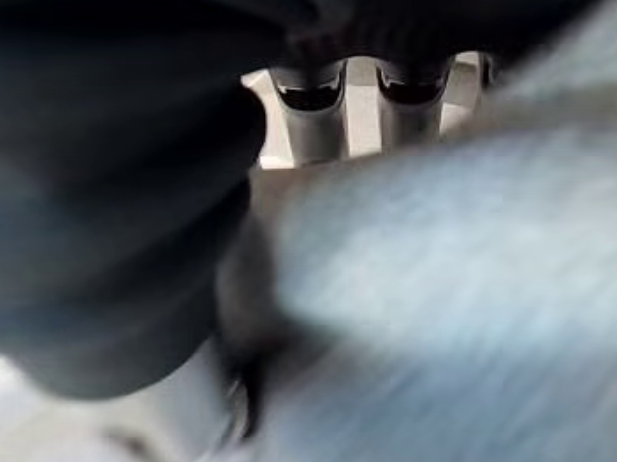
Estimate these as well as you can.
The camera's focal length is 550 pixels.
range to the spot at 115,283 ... 0.07 meters
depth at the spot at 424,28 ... 0.08 meters
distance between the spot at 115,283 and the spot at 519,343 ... 0.05 meters
